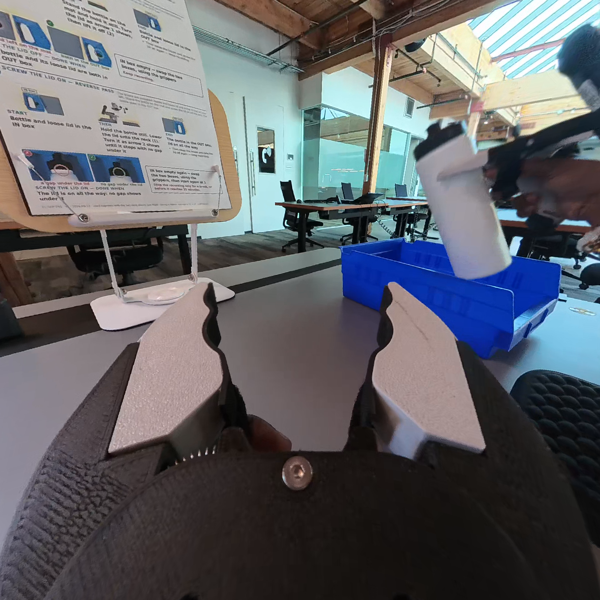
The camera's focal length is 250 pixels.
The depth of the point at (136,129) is 0.385 m.
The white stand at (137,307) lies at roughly 0.447 m from the camera.
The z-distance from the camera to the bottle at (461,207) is 0.335 m.
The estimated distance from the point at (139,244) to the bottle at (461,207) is 2.243 m.
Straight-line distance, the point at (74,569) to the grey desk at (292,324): 0.371 m.
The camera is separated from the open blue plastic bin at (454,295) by 0.336 m.
